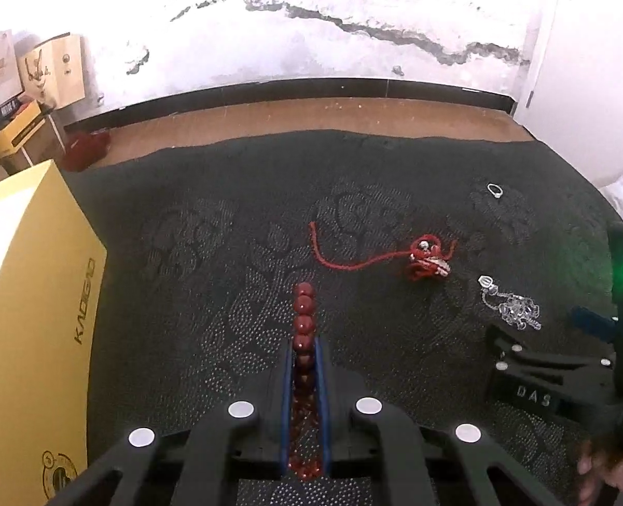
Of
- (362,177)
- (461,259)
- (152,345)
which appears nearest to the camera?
(152,345)

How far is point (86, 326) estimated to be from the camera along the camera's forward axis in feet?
0.624

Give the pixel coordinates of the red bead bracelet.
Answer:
[304,314]

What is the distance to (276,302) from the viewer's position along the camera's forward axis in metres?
0.226

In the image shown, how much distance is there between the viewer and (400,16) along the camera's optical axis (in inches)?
44.31

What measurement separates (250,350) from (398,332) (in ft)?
0.336

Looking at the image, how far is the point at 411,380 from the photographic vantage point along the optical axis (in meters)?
0.190

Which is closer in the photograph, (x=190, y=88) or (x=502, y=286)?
(x=502, y=286)

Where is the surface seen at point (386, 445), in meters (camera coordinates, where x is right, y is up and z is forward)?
(0.018, -0.045, 0.064)

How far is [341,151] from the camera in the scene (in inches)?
13.62

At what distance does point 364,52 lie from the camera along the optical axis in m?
1.264

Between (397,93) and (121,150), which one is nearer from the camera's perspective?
(121,150)

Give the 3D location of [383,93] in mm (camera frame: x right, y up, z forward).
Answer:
(363, 800, 1430)

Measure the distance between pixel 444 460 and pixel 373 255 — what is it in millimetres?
199

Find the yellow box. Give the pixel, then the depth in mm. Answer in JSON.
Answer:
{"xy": [38, 345], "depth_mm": 128}

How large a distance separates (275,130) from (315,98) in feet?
1.176

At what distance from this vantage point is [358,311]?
0.223m

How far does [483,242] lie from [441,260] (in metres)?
0.066

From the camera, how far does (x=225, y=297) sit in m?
0.228
